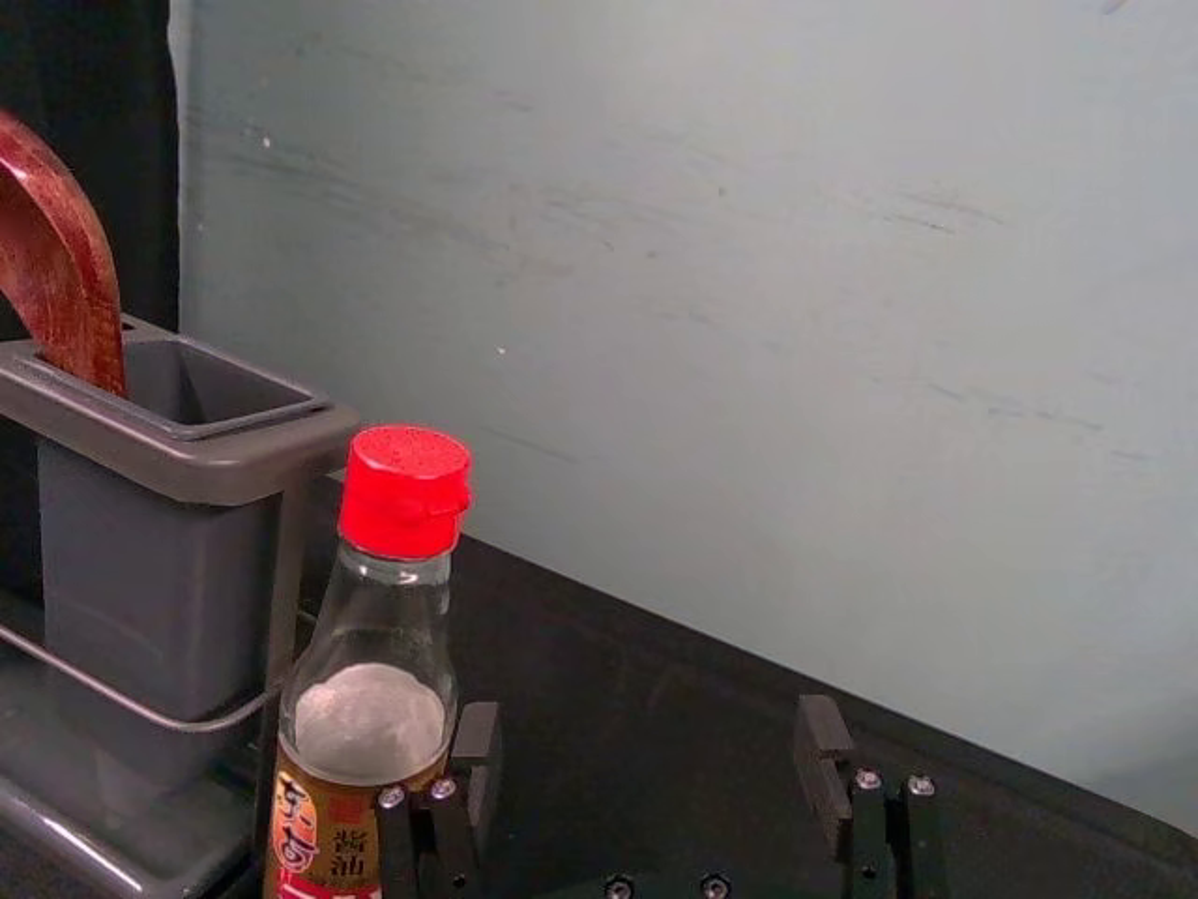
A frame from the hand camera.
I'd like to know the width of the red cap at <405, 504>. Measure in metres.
0.029 m
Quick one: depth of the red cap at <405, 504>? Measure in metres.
0.166 m
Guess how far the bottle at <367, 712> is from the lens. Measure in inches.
7.3 in
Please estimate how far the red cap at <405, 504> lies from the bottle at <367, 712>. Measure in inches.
2.3 in
